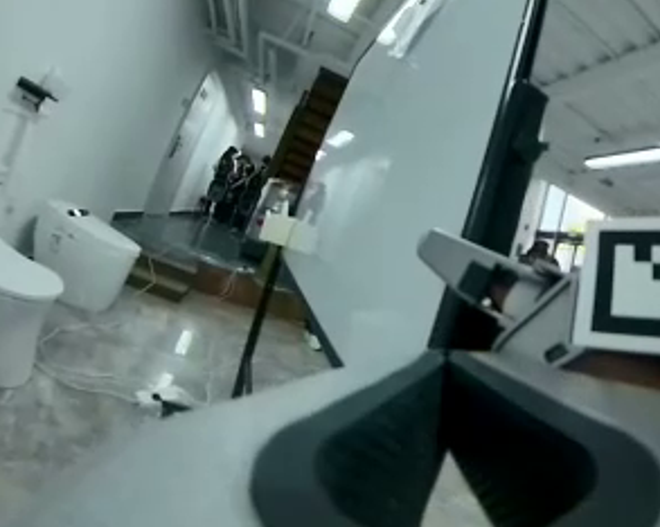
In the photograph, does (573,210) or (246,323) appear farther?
(573,210)

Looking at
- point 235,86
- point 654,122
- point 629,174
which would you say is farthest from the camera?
point 235,86

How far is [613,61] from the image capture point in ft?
5.019

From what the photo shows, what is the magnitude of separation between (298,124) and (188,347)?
9.714 ft

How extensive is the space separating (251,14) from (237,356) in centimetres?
324.7

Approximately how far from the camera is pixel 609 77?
160.3 centimetres

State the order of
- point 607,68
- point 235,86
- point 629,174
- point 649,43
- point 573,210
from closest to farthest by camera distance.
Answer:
1. point 649,43
2. point 607,68
3. point 629,174
4. point 573,210
5. point 235,86

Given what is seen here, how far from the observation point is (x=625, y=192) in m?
3.179

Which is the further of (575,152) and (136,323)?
(575,152)

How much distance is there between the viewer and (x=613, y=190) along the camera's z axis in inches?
125.17

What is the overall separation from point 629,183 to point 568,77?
2105mm

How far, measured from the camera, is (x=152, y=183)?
12.257ft

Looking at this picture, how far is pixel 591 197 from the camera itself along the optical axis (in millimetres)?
3347

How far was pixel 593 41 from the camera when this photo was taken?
1.496 m

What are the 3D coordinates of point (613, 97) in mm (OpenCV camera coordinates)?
(2287, -1300, 1904)

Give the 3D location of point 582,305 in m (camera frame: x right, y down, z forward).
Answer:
(0.104, 0.023, 0.120)

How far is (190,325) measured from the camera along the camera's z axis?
2.485 meters

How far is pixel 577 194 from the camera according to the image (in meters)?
3.345

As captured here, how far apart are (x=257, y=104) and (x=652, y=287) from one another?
508.5 cm

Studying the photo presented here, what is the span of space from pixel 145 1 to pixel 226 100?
2.831 meters

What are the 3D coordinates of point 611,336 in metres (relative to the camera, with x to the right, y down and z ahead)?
(0.111, 0.037, 0.110)

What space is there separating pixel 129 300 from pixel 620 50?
3.863m

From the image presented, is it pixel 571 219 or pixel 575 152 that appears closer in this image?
pixel 575 152
